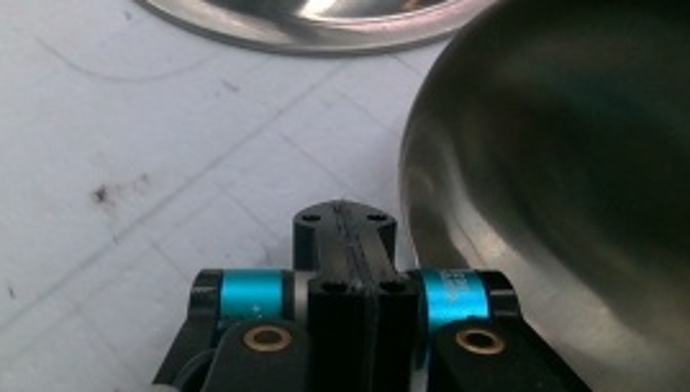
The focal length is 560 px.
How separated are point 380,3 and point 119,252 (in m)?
0.094

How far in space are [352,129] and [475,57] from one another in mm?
45

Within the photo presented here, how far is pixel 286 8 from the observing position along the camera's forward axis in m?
0.149

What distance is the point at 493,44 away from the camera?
0.094 metres

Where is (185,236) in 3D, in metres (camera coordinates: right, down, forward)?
(-0.034, 0.009, 0.115)

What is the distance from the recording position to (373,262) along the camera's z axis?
3.23 inches

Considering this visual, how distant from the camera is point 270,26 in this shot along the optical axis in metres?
0.146

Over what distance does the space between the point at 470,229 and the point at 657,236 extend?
3.0 centimetres

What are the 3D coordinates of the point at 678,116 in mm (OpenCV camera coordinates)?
(53, -13, 95)

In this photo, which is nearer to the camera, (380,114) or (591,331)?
(591,331)

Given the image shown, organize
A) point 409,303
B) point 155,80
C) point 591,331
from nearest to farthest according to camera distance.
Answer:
point 409,303 → point 591,331 → point 155,80

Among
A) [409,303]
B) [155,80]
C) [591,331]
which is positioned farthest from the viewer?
[155,80]

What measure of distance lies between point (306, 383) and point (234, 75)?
3.87 inches

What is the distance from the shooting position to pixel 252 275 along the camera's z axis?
0.082m

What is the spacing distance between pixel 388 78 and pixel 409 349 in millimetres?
87

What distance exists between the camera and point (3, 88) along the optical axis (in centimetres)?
13.1

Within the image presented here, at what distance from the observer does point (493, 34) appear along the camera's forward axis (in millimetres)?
94

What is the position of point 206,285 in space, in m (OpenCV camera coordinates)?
(-0.021, 0.013, 0.080)

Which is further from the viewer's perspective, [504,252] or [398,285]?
[504,252]

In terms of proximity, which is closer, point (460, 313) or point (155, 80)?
point (460, 313)

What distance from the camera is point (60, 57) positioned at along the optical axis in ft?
0.454

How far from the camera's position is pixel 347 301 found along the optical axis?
0.242 ft
